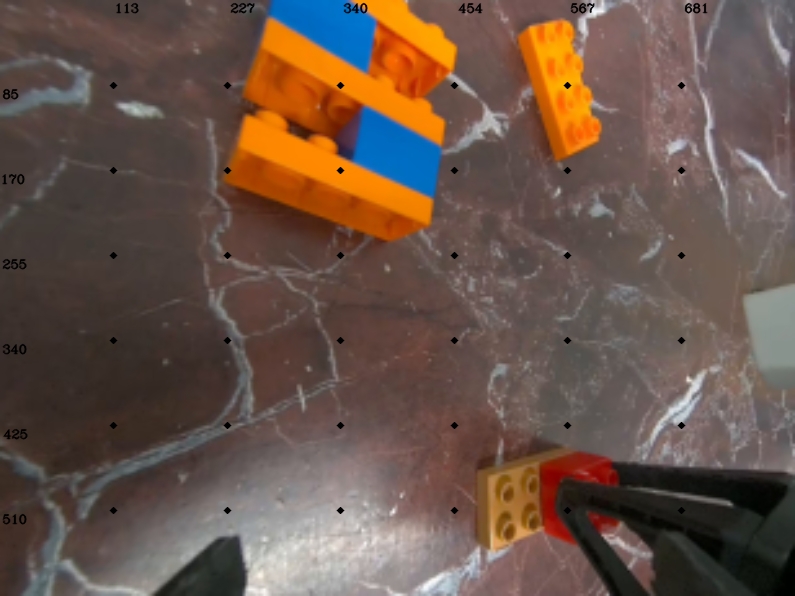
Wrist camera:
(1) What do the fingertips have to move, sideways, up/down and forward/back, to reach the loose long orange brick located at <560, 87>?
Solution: Right: 62 mm, up: 87 mm, forward: 194 mm
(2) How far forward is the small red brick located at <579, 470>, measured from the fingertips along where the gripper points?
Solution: 86 mm
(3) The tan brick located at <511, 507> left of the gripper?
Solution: No
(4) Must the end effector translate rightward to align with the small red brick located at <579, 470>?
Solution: Yes
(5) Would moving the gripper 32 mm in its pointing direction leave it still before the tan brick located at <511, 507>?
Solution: Yes
